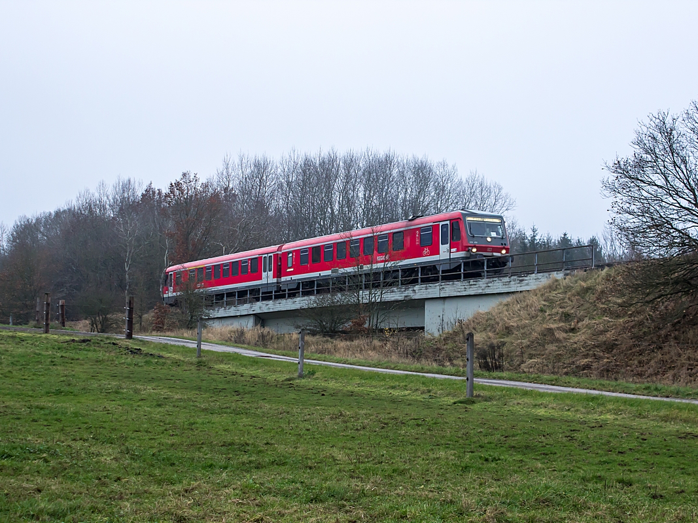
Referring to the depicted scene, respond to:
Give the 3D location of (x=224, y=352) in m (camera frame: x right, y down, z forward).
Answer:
(-4.35, 3.15, 24.43)

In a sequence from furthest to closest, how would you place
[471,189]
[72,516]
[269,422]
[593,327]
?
[471,189]
[593,327]
[269,422]
[72,516]

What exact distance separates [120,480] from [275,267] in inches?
1488

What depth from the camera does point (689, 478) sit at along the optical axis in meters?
6.92

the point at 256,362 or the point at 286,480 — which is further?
the point at 256,362

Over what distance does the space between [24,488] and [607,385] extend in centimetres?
1488

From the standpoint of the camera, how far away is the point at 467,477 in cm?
697

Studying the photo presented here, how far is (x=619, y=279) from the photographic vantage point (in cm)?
2699

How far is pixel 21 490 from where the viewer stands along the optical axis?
572 cm

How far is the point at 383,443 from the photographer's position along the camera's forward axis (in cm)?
874

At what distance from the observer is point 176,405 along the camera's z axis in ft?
37.4

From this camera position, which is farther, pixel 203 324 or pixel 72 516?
pixel 203 324

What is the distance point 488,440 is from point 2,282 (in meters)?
54.8

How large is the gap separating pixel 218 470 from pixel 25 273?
178ft

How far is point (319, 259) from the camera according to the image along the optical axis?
4009cm

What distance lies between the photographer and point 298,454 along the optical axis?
7885 mm

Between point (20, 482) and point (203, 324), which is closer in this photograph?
point (20, 482)

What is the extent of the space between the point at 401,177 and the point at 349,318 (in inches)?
1606

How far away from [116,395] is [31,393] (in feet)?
4.38

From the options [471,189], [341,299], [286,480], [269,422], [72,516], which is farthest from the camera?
[471,189]

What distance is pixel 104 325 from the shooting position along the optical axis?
117 feet

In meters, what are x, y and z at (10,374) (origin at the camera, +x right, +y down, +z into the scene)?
(-6.54, 2.19, 13.56)

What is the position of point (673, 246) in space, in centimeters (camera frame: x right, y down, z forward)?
(1082, -49, 2346)
